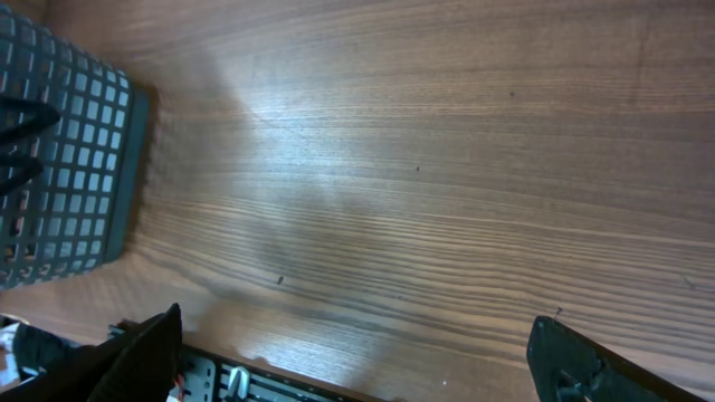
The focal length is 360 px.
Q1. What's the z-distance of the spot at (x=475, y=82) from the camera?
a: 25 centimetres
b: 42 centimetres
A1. b

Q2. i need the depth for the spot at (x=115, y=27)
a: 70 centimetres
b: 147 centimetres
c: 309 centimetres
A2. a

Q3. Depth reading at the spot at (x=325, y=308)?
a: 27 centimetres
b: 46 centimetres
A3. b

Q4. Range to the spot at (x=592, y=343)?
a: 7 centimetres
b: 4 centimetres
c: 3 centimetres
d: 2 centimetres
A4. a

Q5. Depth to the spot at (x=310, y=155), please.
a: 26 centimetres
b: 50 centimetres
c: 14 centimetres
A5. b

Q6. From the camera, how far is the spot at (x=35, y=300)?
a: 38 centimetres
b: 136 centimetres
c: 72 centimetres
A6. c

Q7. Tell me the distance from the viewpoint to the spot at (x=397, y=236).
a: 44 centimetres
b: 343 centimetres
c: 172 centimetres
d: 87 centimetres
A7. a

